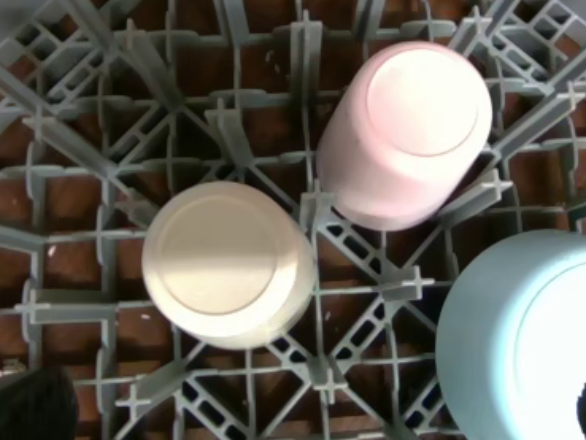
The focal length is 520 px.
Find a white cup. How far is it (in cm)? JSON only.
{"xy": [227, 267], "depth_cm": 18.8}
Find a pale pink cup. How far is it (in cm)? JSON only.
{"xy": [408, 127], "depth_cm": 20.1}
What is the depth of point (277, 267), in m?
0.19
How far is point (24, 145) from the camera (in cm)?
29.9
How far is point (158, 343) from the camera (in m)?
0.28
